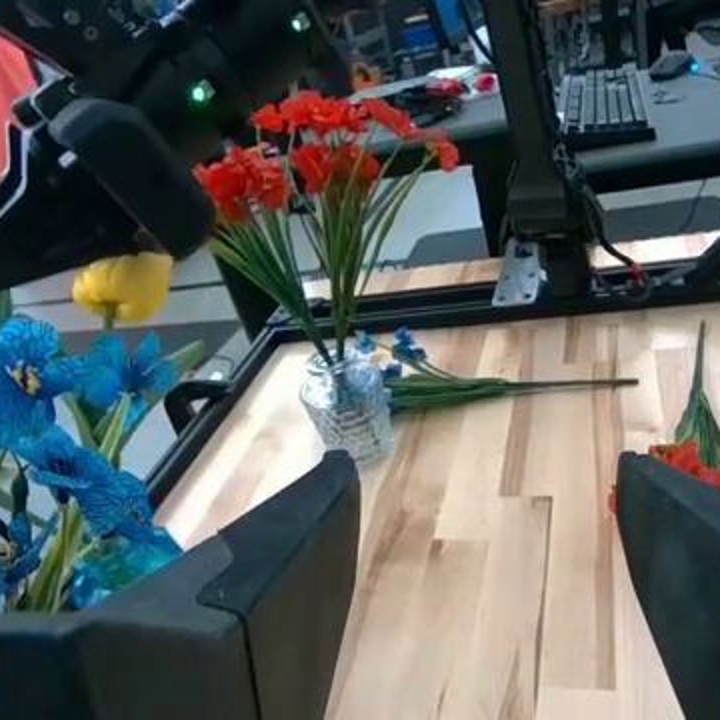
the red spray at (311, 149) offset from gripper (L/R) (inches):
left by 4.0
gripper advance to level with the red spray at (311, 149) (inches):
16.4
